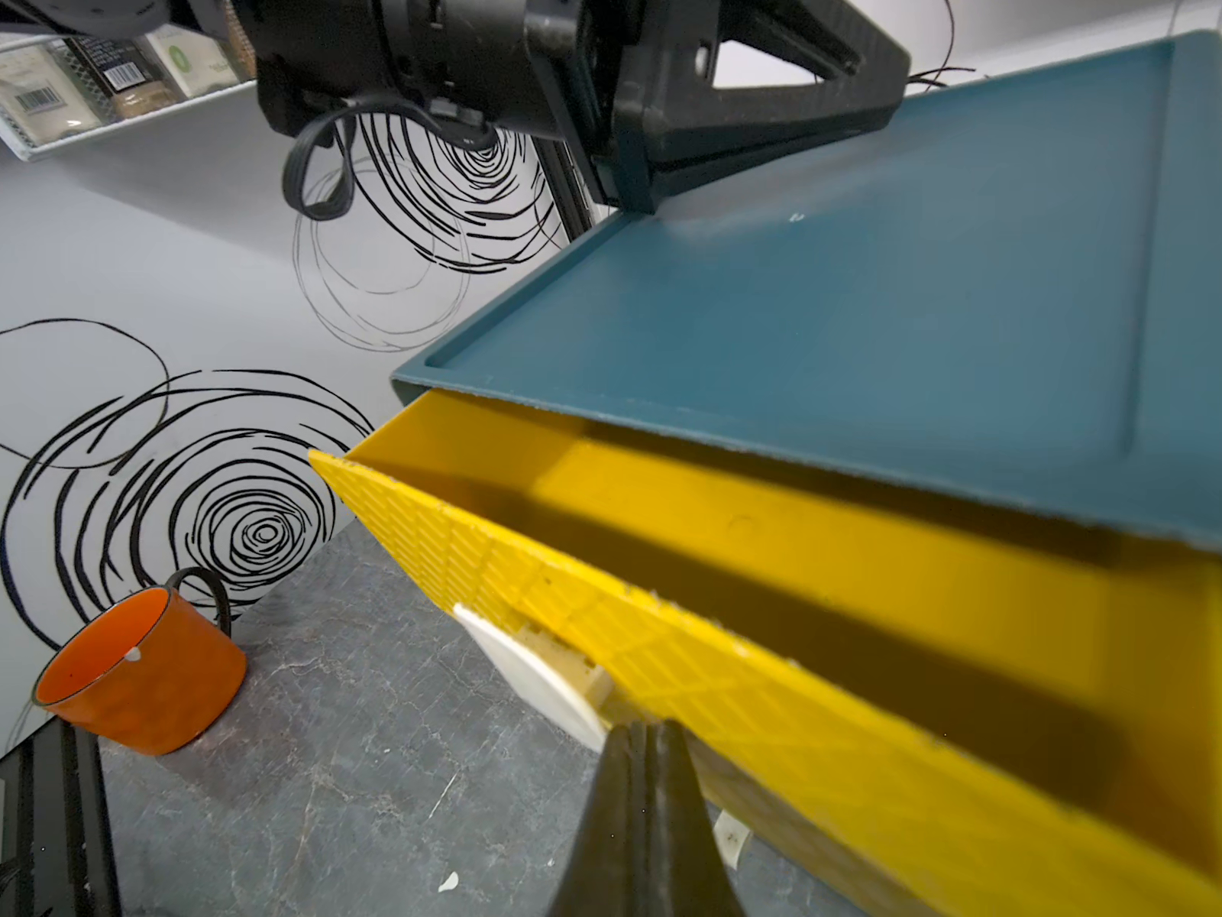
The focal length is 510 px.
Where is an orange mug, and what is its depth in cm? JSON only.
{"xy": [145, 676], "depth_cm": 35.2}
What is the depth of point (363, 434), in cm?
60.4
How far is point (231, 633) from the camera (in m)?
0.468
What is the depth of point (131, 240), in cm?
43.6
